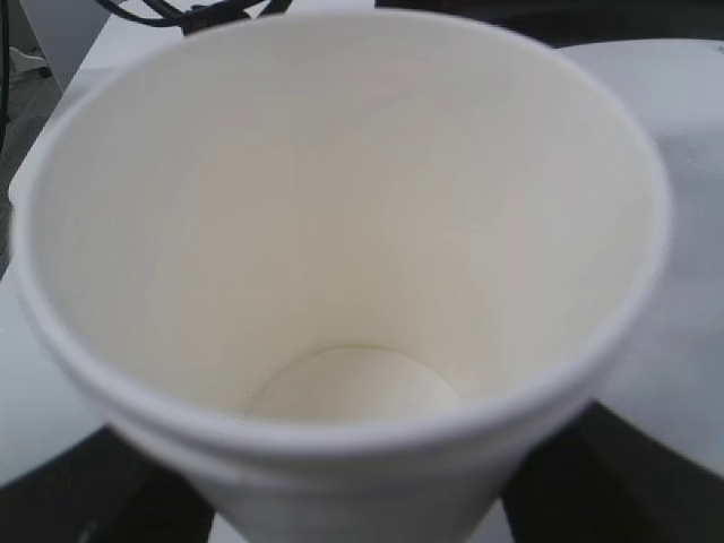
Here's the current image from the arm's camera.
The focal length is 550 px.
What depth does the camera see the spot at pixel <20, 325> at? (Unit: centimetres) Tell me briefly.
Close to 24.2 cm.
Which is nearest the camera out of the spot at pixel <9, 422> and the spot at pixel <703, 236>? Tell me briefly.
The spot at pixel <9, 422> is in front.
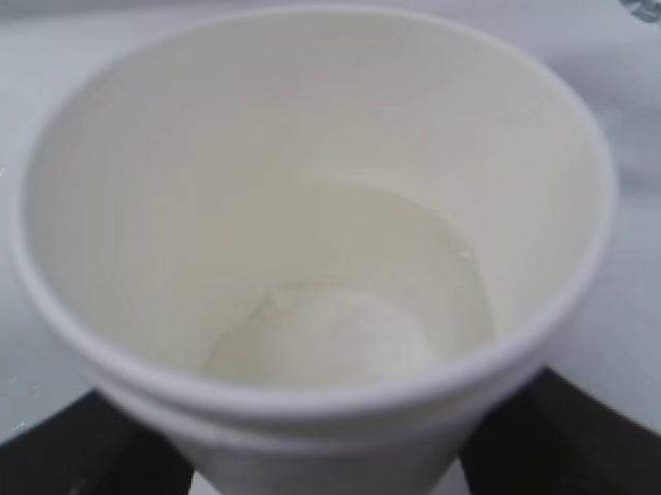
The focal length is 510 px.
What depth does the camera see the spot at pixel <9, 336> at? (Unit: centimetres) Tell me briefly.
Close to 18.5 cm.
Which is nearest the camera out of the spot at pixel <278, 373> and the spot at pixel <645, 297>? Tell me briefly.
The spot at pixel <278, 373> is in front.
